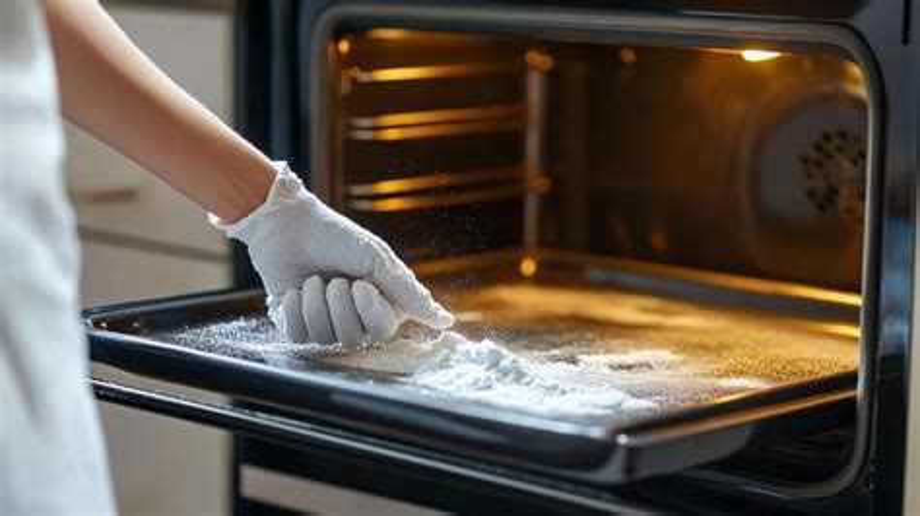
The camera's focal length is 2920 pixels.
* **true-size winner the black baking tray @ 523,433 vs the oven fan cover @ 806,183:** the black baking tray
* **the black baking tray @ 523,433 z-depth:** 1.90 metres
